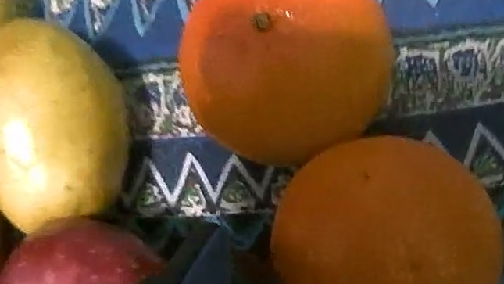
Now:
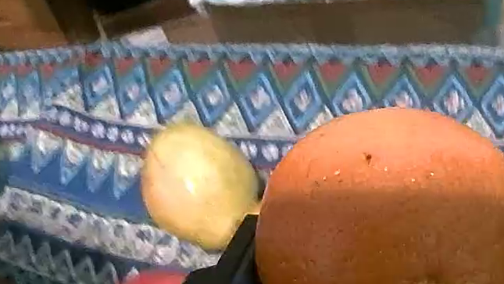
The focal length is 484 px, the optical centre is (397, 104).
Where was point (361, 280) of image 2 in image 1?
moved
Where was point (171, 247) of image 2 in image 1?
out of view
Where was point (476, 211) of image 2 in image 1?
moved
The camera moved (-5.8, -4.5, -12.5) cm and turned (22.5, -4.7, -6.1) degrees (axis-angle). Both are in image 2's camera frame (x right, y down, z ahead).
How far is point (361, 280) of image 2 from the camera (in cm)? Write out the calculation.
Same point in image 1: it moved, so can't triangulate
Depth by eye: about 8.2 cm
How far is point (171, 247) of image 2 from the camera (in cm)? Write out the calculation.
Same point in image 1: out of view, so can't triangulate
Depth by eye: about 28.7 cm
